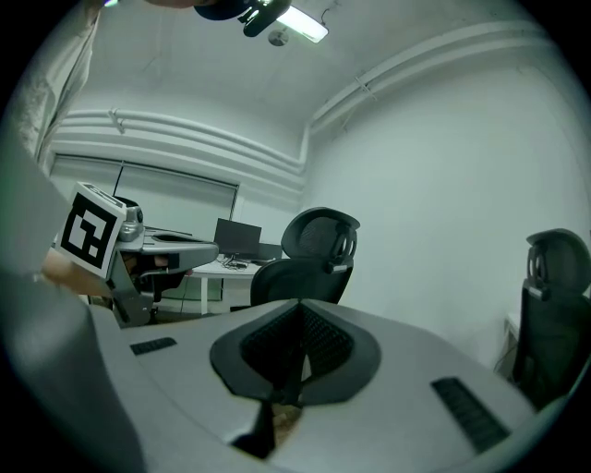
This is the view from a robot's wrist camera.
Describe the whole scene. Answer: This is a wide fisheye view of a room with pale walls and white pipes running along the upper walls. Dark office chairs with headrests stand around the room, and a white desk with a dark monitor is near the back. A large grey device with black parts fills the foreground, and a black-and-white square marker is on the left.
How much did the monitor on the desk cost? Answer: The photo can't show its price.
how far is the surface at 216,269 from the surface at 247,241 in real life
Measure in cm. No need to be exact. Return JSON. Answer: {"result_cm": 56}
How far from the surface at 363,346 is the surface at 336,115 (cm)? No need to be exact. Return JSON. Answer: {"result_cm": 217}
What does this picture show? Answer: It shows a fisheye view of an office-like room with dark chairs, a desk with a monitor, and grey equipment in the foreground.
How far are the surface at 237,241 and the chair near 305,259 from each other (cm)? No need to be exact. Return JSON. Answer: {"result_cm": 134}
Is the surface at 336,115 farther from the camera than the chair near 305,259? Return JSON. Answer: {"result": true}
